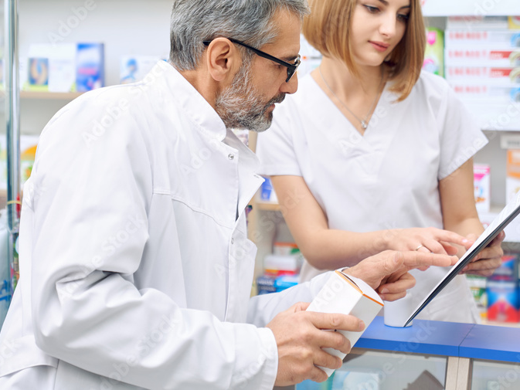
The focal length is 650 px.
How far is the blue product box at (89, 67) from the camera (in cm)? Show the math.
Opposite edges: (89, 42), (89, 90)
Physical size ~ 24.3 cm
Size in pixels = 90 - 42 = 48 px
Distance = focal length * physical size / size in pixels = 650 * 24.3 / 48 = 329.1 cm
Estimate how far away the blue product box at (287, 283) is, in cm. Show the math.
Opposite edges: (273, 286), (297, 276)
Physical size ~ 11.5 cm
Size in pixels = sqrt((297 - 273)**2 + (286 - 276)**2) = 26 px
Distance = focal length * physical size / size in pixels = 650 * 11.5 / 26 = 287.5 cm
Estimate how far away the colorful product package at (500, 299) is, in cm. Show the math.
Opposite edges: (502, 275), (502, 321)
Physical size ~ 20.9 cm
Size in pixels = 321 - 275 = 46 px
Distance = focal length * physical size / size in pixels = 650 * 20.9 / 46 = 295.3 cm
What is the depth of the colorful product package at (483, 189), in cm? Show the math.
Opposite edges: (481, 164), (482, 215)
Physical size ~ 23.1 cm
Size in pixels = sqrt((482 - 481)**2 + (215 - 164)**2) = 51 px
Distance = focal length * physical size / size in pixels = 650 * 23.1 / 51 = 294.4 cm
